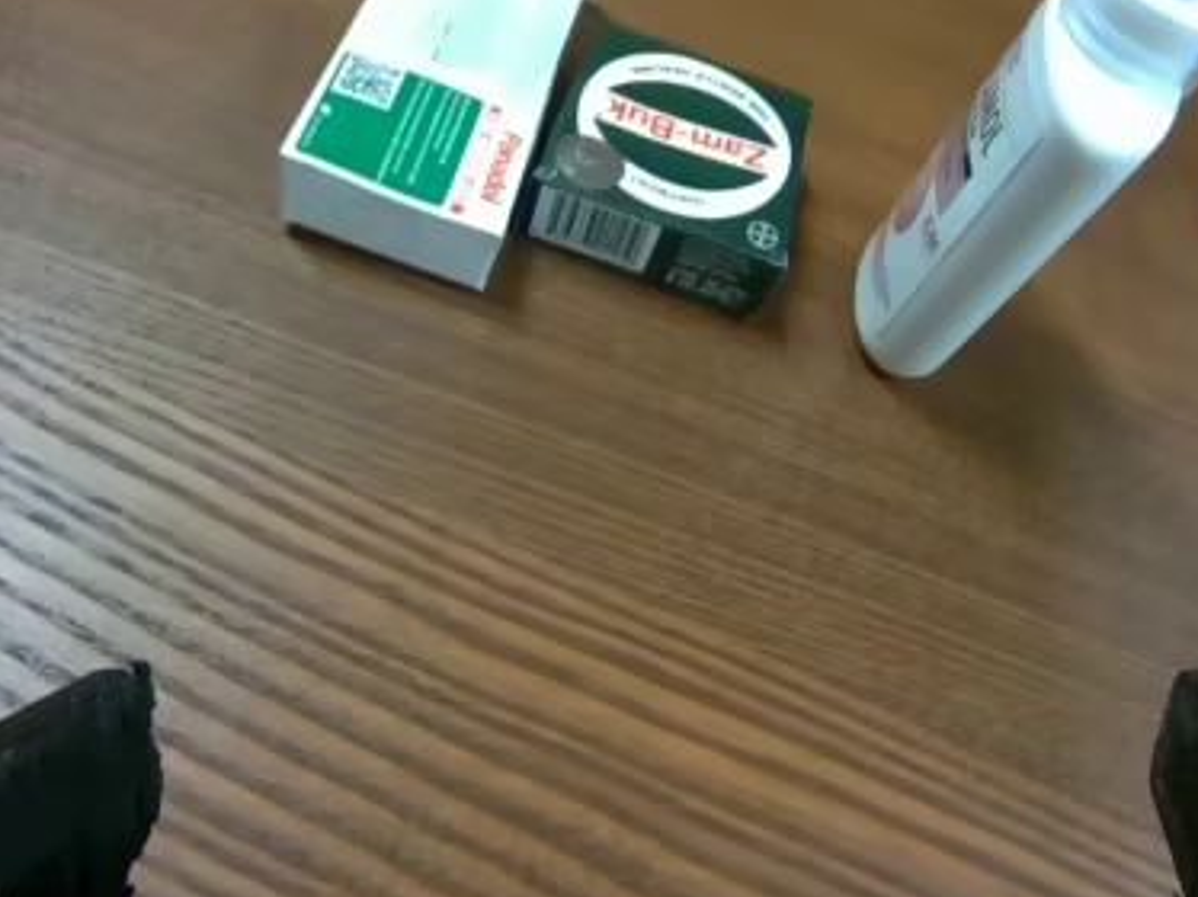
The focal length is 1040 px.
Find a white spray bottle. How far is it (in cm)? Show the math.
Position in the image: (1077, 104)
Edges: (1020, 40), (1155, 148)
Size in pixels = √((1155 - 1020)² + (148 - 40)²) = 173 px
Actual size ≈ 3.4 cm
Depth = focal length × actual size / size in pixels = 1040 × 3.4 / 173 = 20.4 cm
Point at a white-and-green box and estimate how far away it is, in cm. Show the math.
Position in the image: (414, 136)
Edges: (348, 37), (547, 108)
Size in pixels = √((547 - 348)² + (108 - 37)²) = 211 px
Actual size ≈ 4.9 cm
Depth = focal length × actual size / size in pixels = 1040 × 4.9 / 211 = 24.2 cm
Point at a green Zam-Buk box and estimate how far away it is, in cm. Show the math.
Position in the image: (671, 174)
Edges: (558, 125), (794, 216)
Size in pixels = √((794 - 558)² + (216 - 125)²) = 253 px
Actual size ≈ 6.2 cm
Depth = focal length × actual size / size in pixels = 1040 × 6.2 / 253 = 25.5 cm
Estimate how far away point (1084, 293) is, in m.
0.316
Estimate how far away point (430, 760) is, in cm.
19.3
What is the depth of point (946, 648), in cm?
23.8
